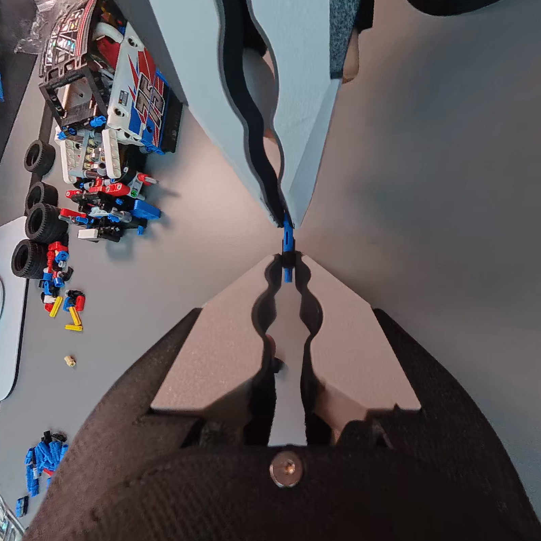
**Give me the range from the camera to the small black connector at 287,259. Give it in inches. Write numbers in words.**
Six inches

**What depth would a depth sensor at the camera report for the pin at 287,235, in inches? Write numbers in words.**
Six inches

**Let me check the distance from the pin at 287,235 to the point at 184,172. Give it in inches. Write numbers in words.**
Six inches

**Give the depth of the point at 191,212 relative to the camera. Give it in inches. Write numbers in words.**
Ten inches

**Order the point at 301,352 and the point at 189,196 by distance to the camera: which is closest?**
The point at 301,352

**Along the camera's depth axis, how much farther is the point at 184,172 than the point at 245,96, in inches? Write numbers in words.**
Five inches

